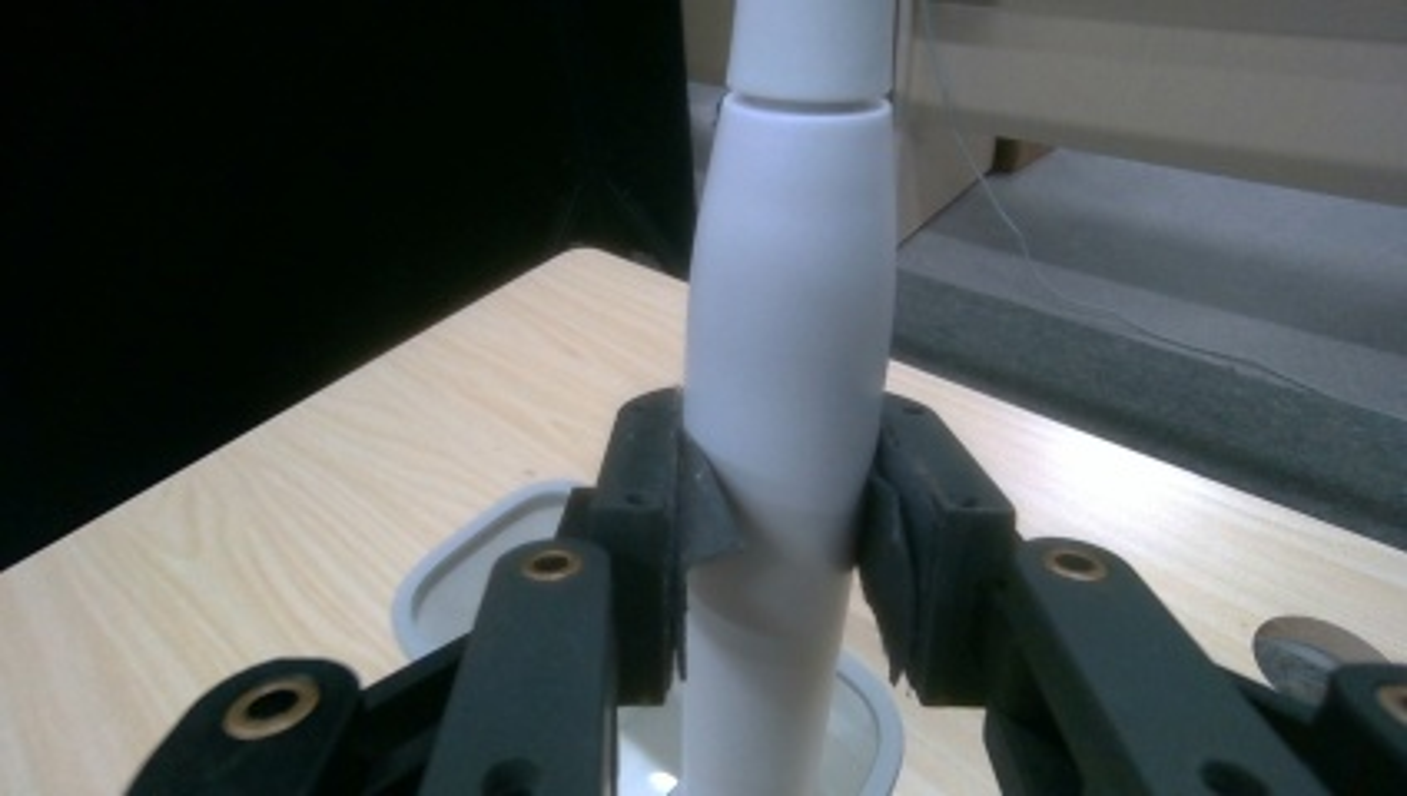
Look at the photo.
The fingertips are 215 mm off the table.
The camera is 294 mm above the table.
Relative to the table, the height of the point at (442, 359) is 0 mm.
